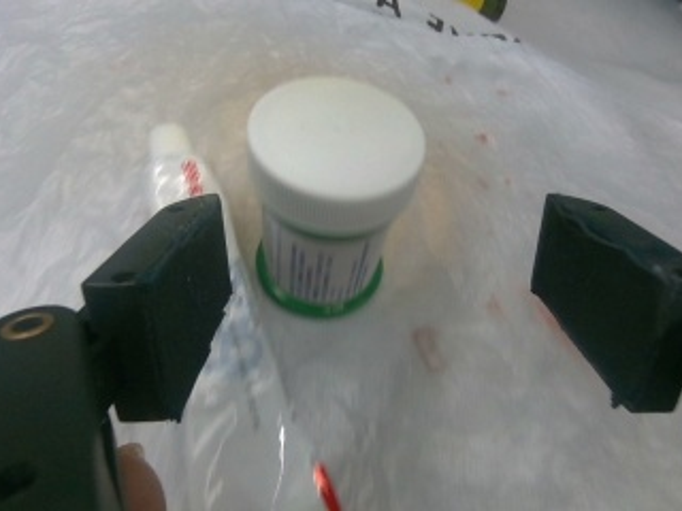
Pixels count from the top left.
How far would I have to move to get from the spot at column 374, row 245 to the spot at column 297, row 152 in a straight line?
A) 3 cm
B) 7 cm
A

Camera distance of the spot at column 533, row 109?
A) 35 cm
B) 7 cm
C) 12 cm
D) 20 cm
D

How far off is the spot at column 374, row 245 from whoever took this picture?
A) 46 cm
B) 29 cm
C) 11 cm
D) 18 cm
C

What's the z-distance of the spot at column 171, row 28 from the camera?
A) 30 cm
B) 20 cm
B

